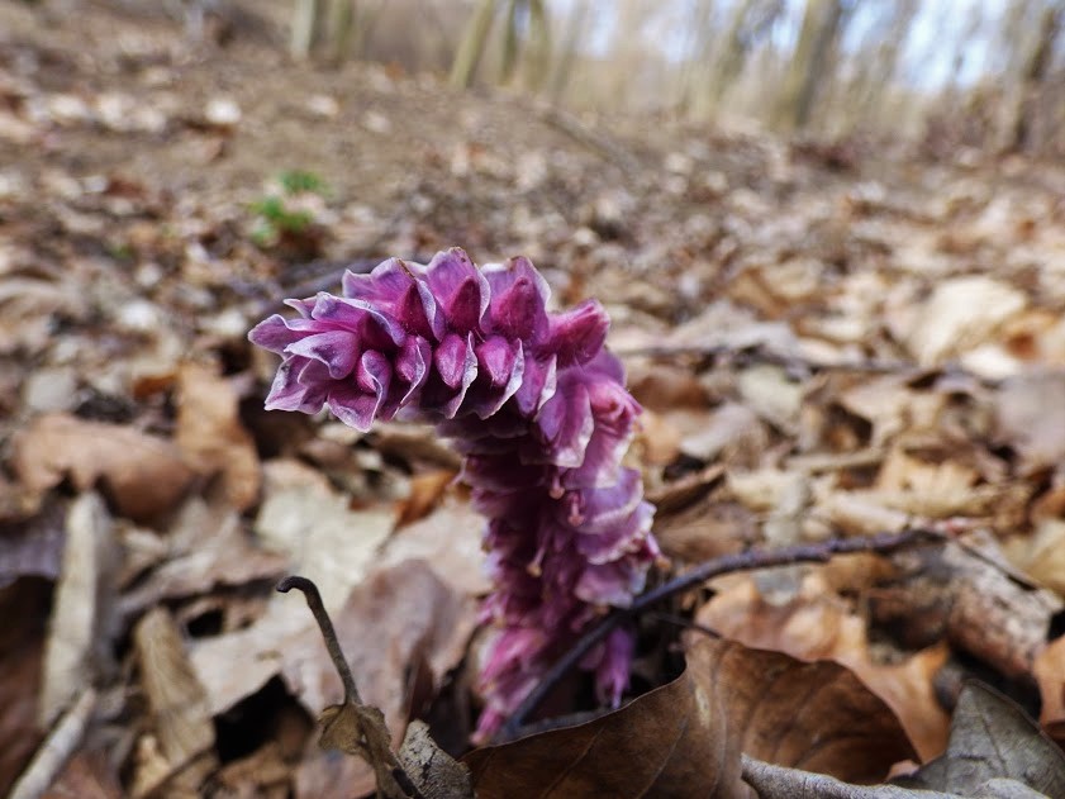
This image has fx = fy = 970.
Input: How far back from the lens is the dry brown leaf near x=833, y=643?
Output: about 21.6 cm
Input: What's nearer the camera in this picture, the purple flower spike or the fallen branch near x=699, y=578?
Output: the purple flower spike
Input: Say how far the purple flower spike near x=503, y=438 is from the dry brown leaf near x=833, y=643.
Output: about 9.5 cm
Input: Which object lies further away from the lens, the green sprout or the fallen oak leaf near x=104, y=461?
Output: the green sprout
